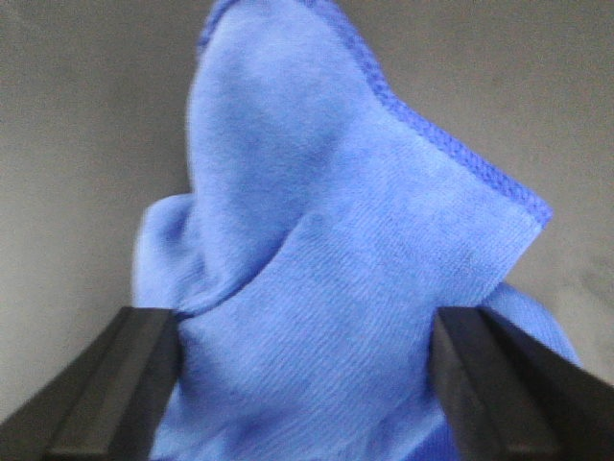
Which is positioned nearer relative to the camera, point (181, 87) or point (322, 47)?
point (322, 47)

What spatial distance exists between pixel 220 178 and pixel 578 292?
0.367ft

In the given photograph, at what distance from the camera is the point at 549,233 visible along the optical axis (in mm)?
146

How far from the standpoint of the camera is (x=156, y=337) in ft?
0.331

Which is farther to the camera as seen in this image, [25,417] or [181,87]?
[181,87]

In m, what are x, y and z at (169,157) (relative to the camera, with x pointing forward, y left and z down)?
(0.149, 0.043, -0.019)

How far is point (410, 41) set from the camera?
0.150 m

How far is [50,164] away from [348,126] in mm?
94

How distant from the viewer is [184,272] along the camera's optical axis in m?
0.121

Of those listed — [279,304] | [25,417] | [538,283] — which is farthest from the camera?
[538,283]

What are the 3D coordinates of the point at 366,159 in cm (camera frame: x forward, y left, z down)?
(12.8, -1.7, -1.5)

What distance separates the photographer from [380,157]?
128mm

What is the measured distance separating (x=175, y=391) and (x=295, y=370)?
29mm

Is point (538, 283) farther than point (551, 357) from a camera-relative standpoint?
Yes

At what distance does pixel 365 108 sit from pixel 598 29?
8.1 centimetres

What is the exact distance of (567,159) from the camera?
0.145 metres

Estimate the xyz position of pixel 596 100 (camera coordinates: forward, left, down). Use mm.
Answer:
(146, -89, -36)

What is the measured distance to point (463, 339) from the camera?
10.3 centimetres

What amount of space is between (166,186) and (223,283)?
0.049 metres

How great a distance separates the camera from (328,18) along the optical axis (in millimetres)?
132

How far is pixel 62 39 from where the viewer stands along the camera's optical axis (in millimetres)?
153

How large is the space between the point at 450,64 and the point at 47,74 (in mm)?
127

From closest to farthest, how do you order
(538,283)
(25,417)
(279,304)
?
1. (25,417)
2. (279,304)
3. (538,283)
